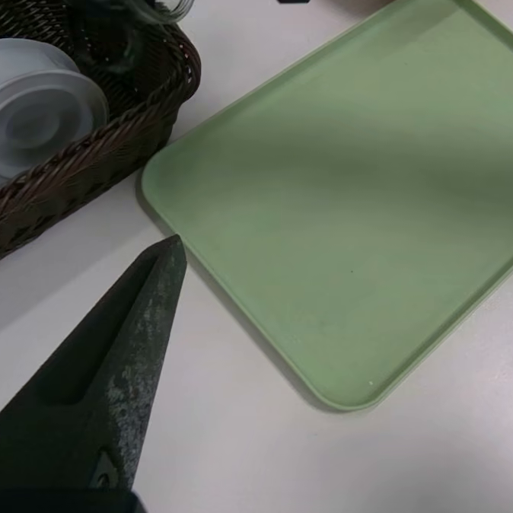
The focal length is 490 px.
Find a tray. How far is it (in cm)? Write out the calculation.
Location: (368, 189)
Endpoints: (285, 70), (495, 287)
Span in pixels = √((495 − 285)² + (287 − 70)²) = 302 px
Real span ≈ 27.1 cm
Distance from the camera = focal length × real span ÷ span in pixels = 490 × 27.1 ÷ 302 = 44.0 cm
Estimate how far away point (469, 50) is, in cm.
48.8
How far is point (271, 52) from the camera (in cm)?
47.1
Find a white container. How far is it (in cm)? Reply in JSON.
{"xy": [16, 104], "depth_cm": 31.1}
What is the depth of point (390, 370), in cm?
37.0
